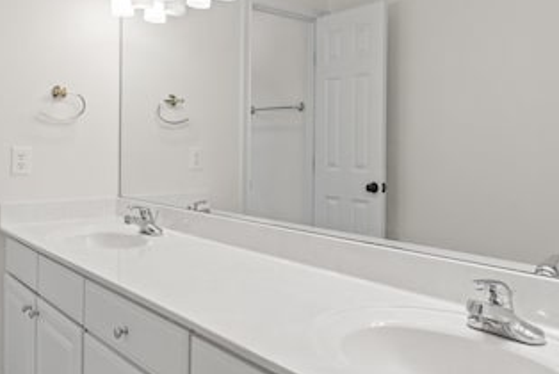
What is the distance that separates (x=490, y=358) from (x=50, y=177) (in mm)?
1995

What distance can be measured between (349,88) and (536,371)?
848 mm

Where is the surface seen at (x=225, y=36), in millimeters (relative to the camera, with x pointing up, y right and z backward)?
(553, -198, -2015)

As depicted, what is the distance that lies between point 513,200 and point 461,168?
14 centimetres

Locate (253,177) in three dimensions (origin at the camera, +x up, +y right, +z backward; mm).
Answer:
(37, -88, -1904)

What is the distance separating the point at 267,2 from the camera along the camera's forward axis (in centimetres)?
180

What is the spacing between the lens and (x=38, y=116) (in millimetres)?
2367

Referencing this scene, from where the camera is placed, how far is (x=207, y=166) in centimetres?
213

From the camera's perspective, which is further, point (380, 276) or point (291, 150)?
point (291, 150)

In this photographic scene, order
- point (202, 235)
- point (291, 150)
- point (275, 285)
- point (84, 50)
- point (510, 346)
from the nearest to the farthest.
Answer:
1. point (510, 346)
2. point (275, 285)
3. point (291, 150)
4. point (202, 235)
5. point (84, 50)

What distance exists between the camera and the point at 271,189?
183cm

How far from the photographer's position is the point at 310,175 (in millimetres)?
1665

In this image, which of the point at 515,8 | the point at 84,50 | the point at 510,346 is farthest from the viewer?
the point at 84,50

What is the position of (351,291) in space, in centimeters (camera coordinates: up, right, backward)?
(-25, 17, -137)

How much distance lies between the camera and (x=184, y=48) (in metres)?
2.23

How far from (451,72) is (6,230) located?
5.93 ft

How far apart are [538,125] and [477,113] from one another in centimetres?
14

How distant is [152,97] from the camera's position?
2.41m

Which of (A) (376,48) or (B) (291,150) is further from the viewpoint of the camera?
(B) (291,150)

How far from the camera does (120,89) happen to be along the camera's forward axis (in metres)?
2.60

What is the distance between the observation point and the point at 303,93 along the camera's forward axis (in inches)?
65.5

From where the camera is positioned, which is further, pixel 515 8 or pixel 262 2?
pixel 262 2

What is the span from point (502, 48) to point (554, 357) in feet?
2.10
